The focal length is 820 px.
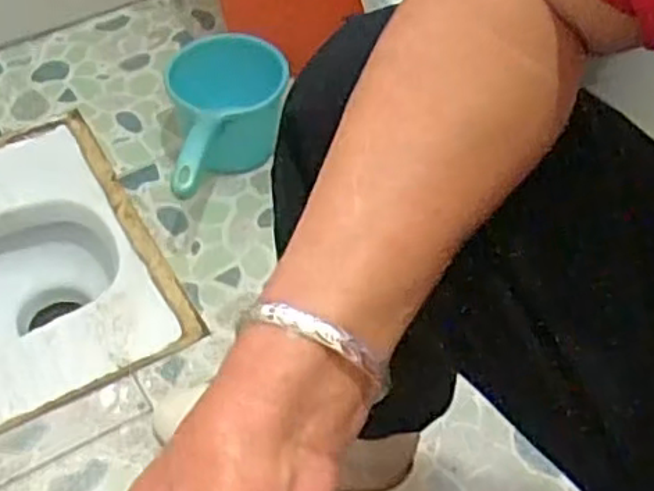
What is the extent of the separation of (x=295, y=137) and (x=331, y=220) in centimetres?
14.9

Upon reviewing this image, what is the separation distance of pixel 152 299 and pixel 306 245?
0.59m

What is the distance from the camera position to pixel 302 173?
45.0cm

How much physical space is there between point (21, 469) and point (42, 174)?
38.2cm

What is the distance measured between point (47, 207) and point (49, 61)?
0.822 feet

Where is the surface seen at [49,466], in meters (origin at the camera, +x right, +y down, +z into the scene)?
(-0.249, 0.196, 0.717)

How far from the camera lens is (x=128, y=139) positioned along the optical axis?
0.98 meters

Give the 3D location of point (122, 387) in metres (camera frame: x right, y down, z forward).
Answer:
(-0.199, 0.136, 0.779)

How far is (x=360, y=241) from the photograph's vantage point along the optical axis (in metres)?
0.29

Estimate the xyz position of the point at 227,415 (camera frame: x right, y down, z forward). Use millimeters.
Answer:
(-33, 54, 265)

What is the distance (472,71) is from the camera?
0.30 m

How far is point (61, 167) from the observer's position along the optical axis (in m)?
0.97

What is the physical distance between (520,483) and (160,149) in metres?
0.54

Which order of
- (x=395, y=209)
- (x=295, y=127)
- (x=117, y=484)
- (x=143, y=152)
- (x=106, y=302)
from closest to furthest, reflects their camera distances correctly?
(x=395, y=209) → (x=295, y=127) → (x=117, y=484) → (x=106, y=302) → (x=143, y=152)

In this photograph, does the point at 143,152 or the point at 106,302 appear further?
the point at 143,152

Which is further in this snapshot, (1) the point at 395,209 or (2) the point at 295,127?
(2) the point at 295,127

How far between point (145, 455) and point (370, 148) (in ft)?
1.70

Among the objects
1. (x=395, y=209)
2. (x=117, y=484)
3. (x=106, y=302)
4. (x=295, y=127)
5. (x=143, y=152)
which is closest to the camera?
(x=395, y=209)

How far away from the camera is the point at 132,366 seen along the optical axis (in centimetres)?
79.7

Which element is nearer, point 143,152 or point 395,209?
point 395,209

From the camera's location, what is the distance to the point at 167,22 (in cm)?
111.8

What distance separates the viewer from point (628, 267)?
426mm

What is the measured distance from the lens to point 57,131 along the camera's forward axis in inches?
38.89
